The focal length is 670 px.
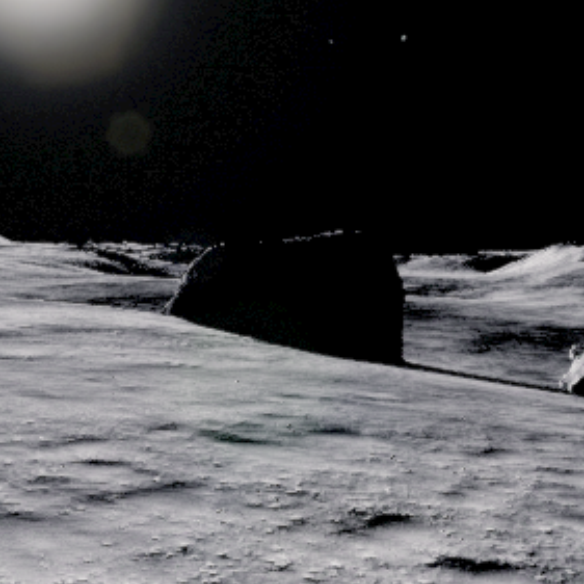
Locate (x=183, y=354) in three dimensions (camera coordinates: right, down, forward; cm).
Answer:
(-309, 170, 1847)

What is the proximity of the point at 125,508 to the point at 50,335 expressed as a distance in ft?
50.0

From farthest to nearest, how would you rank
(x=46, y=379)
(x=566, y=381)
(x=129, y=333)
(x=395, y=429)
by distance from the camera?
(x=129, y=333) > (x=566, y=381) > (x=46, y=379) > (x=395, y=429)

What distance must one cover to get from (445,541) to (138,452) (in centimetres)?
382

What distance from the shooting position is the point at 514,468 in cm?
969

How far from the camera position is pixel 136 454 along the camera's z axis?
28.0ft

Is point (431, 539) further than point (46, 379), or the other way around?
point (46, 379)

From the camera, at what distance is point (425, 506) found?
299 inches

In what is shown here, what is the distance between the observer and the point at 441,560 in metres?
6.20

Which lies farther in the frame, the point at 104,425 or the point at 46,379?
the point at 46,379

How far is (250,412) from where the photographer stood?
11.8 meters

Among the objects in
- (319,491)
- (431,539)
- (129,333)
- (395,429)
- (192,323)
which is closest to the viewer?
(431,539)

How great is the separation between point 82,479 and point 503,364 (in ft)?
194

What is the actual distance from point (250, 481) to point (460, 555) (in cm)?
240

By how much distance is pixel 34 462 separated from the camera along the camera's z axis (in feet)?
25.7

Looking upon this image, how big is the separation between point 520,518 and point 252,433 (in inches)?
156

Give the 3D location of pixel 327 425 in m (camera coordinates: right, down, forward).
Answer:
(0.42, 2.07, 11.45)

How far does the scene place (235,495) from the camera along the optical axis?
734cm

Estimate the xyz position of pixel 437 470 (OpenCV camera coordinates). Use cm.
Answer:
(164, 213, 916)

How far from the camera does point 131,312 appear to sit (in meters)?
33.4

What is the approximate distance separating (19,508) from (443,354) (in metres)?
60.3

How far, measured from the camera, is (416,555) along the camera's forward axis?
20.4 feet
